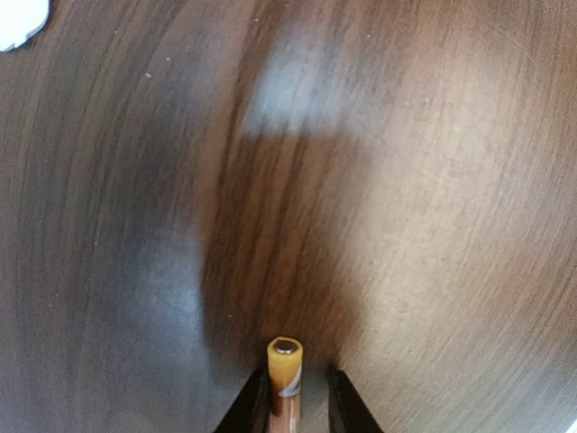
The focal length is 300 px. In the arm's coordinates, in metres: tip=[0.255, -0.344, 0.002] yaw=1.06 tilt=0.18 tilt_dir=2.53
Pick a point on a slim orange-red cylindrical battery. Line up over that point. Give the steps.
Slim orange-red cylindrical battery: pixel (283, 351)
Going straight down, the gripper lands at: (299, 383)
Offset right in the image ≈ -0.005 m
Offset up in the image ≈ 0.017 m
Image right, in the arm's axes = (cos(yaw), sin(yaw)) = (cos(1.06), sin(1.06)) = (0.489, 0.872)
Image up, in the arm's axes = (-sin(yaw), cos(yaw)) = (-0.872, 0.489)
Move = offset right × image right + offset up × image up = -0.005 × (0.489, 0.872) + 0.017 × (-0.872, 0.489) = (-0.017, 0.004) m
Goal = tip + move = (0.255, -0.344) + (-0.017, 0.004) = (0.238, -0.340) m
Length of the move = √((-0.017)² + 0.004²) = 0.017 m
Lined up before the move (within 0.02 m)? 0.017 < 0.02, so yes
